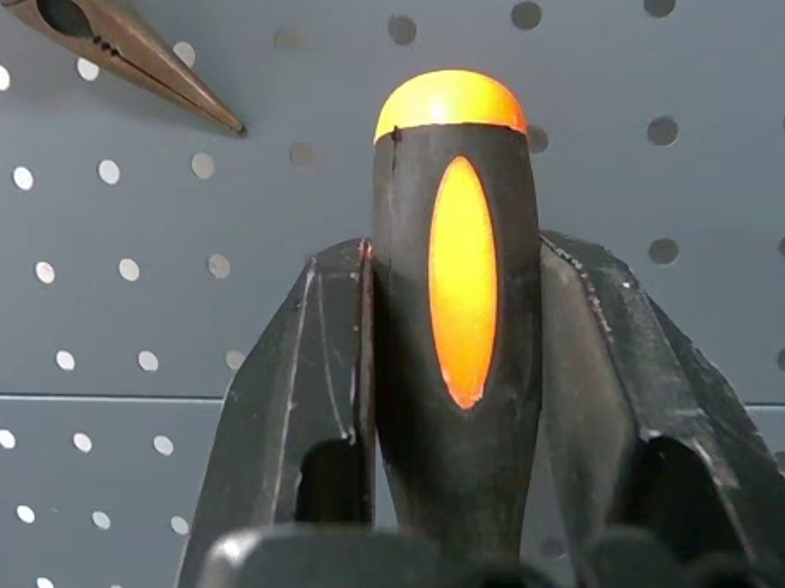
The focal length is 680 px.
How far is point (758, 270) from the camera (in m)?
0.144
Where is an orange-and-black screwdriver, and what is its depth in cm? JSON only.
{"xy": [455, 300], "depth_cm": 8.8}
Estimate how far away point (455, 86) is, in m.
0.099
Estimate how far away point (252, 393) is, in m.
0.072
